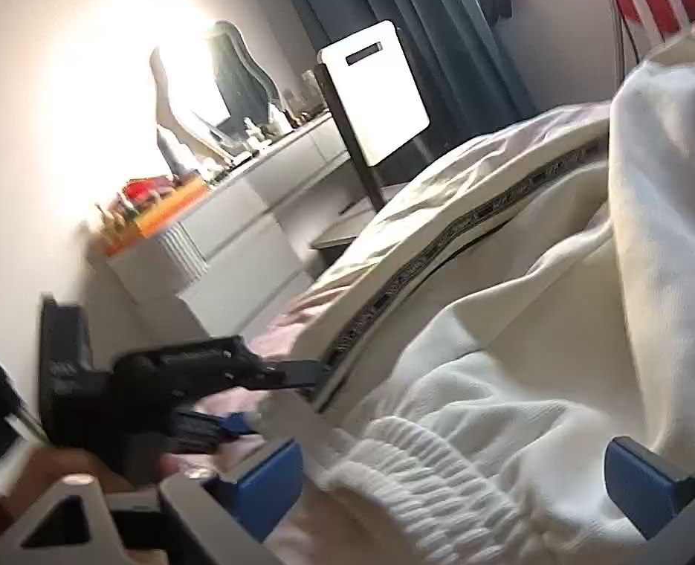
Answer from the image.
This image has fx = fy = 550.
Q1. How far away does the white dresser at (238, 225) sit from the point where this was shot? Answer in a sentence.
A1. From the lens, the white dresser at (238, 225) is about 1.51 meters away.

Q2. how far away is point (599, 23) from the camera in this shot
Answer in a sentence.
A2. The camera is separated from point (599, 23) by 1.55 meters.

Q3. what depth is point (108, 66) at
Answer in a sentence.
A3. The estimated depth of point (108, 66) from the camera is 1.68 meters.

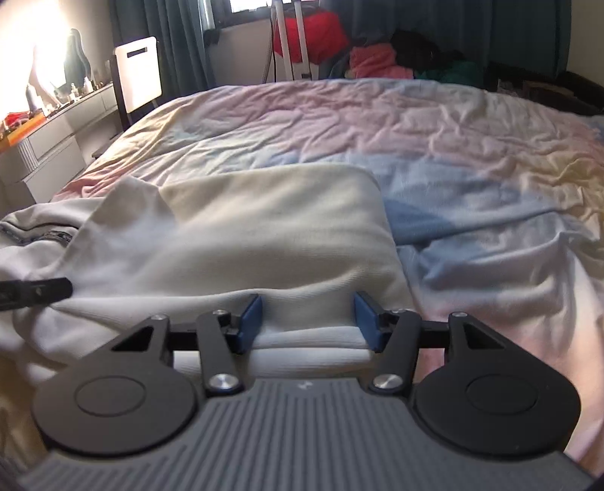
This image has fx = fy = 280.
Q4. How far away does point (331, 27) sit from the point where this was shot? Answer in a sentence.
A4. From the lens, point (331, 27) is about 1.03 meters away.

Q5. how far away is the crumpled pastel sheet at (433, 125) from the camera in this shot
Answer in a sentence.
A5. The camera is separated from the crumpled pastel sheet at (433, 125) by 0.39 meters.

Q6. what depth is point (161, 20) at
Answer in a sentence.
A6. The estimated depth of point (161, 20) from the camera is 1.25 meters.

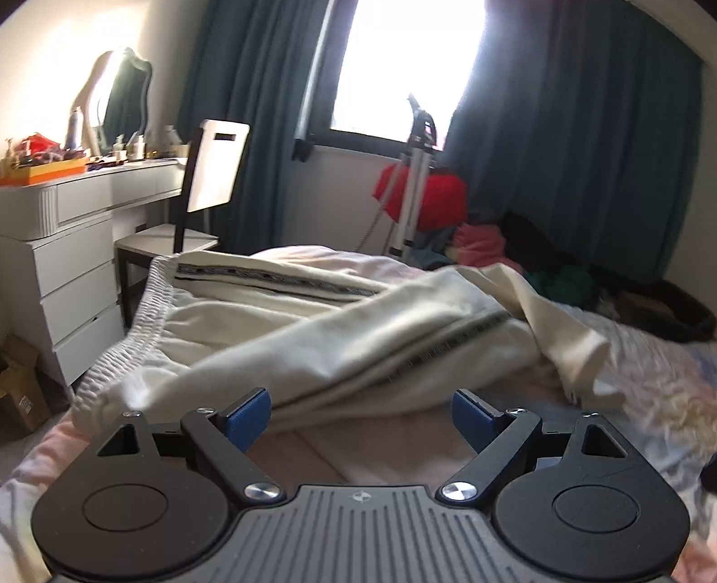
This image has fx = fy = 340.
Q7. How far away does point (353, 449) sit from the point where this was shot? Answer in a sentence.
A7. From the lens, point (353, 449) is about 0.27 meters away.

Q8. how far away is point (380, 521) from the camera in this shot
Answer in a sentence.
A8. The camera is separated from point (380, 521) by 0.05 meters.

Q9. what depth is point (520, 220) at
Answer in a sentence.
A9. The estimated depth of point (520, 220) from the camera is 1.57 meters.

